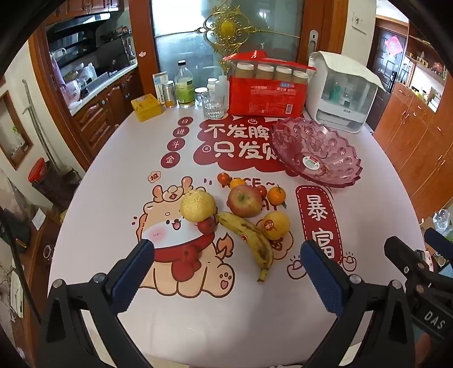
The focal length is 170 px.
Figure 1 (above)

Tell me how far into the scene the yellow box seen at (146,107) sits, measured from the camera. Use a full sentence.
The z-distance from the camera to the yellow box seen at (146,107) is 568 millimetres.
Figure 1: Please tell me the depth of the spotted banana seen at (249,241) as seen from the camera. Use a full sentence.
The distance from the camera to the spotted banana seen at (249,241) is 294 millimetres.
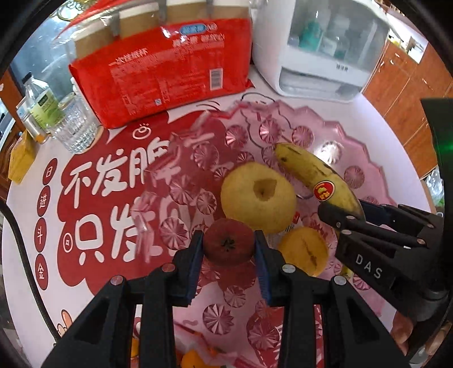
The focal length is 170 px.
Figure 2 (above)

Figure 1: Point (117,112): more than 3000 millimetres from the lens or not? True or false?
false
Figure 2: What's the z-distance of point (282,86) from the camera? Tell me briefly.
Point (282,86) sits 273 millimetres from the camera.
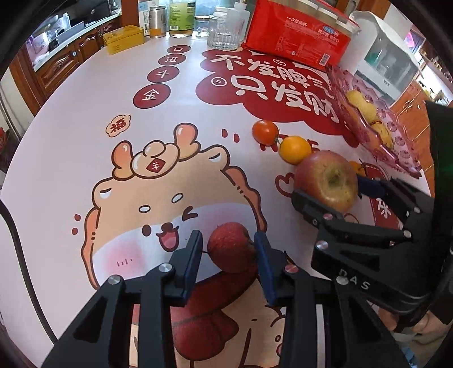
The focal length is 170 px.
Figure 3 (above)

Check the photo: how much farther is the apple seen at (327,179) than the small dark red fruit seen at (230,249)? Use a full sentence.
Subtracting the depth of the small dark red fruit seen at (230,249) from that of the apple seen at (327,179) gives 29 millimetres.
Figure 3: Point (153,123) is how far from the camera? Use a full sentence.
By my estimate, point (153,123) is 183 millimetres from the camera.
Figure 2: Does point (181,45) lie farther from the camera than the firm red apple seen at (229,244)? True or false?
true
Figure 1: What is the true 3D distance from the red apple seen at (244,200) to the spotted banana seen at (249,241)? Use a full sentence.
The 3D distance between the red apple seen at (244,200) and the spotted banana seen at (249,241) comes to 74 millimetres.
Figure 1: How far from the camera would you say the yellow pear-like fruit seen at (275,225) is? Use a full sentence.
The range from the camera to the yellow pear-like fruit seen at (275,225) is 290 millimetres.
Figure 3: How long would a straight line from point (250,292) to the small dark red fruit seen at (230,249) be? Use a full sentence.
The estimated distance from the small dark red fruit seen at (230,249) to point (250,292) is 63 millimetres.
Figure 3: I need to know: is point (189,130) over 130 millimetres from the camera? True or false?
true
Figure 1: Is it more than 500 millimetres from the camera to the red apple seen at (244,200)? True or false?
false
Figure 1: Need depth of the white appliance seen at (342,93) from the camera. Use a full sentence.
The camera sees the white appliance seen at (342,93) at a depth of 449 millimetres.
